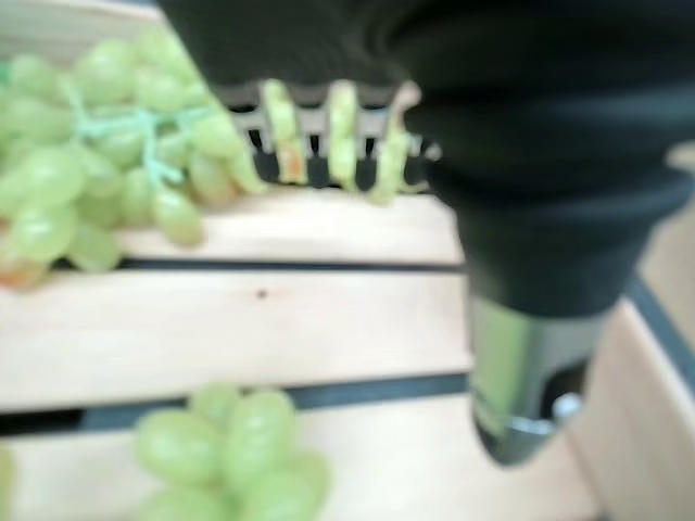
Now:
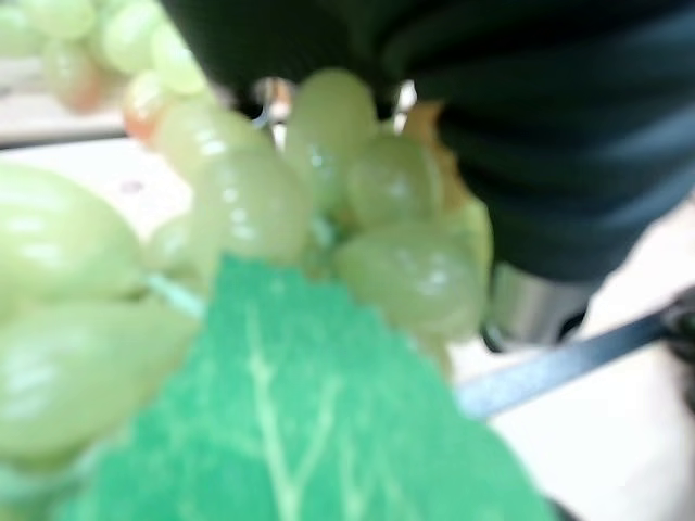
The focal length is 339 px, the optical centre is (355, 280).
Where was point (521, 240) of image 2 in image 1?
on the gripper
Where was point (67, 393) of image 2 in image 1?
out of view
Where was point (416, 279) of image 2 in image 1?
out of view
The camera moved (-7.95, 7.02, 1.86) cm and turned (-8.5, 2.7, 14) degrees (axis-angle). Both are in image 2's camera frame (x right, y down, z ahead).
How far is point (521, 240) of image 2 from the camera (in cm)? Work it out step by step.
In image 1: it moves with the camera, so can't triangulate
Depth ≈ 6.7 cm
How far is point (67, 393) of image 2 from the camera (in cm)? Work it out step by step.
In image 1: out of view, so can't triangulate
Depth ≈ 5.0 cm
